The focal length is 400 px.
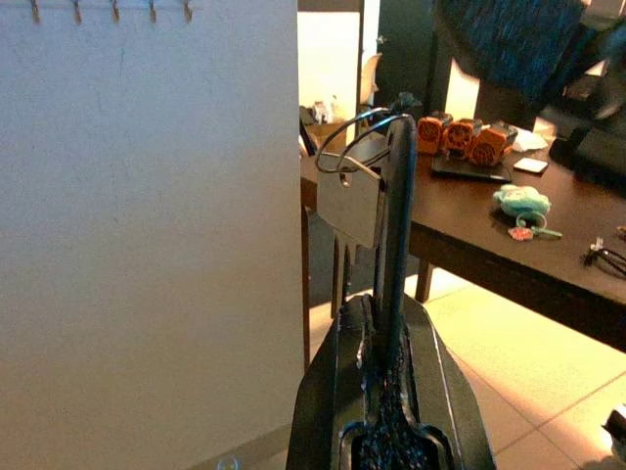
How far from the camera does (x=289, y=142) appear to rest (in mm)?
684

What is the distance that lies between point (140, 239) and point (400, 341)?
2.024ft

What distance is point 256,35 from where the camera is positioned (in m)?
0.582

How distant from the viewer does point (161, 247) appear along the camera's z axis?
643mm

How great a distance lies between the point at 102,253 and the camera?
600mm

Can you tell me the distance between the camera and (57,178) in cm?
53.0

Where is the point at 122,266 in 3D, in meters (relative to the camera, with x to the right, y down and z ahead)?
(-0.316, 0.050, 0.624)

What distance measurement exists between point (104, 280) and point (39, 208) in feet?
0.468

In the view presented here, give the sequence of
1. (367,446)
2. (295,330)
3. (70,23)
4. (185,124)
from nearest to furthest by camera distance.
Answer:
(367,446), (70,23), (185,124), (295,330)

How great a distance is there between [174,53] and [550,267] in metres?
0.584

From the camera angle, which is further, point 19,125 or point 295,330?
point 295,330

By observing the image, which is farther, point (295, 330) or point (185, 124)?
point (295, 330)

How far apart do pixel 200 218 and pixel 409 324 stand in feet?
2.012

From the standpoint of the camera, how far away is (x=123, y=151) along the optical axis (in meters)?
0.557

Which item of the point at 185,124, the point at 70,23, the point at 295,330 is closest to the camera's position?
the point at 70,23

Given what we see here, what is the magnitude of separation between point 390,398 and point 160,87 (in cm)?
58.0

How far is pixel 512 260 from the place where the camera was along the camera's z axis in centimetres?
55.2

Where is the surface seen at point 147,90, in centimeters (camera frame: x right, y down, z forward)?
(-24.0, -19.7, 54.0)

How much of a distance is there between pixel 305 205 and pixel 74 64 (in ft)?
1.448

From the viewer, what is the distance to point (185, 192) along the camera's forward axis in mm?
625

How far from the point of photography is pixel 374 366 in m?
0.075

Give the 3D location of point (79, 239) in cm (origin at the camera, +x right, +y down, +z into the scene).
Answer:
(-35.5, 0.7, 57.6)

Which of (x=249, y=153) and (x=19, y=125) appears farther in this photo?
(x=249, y=153)
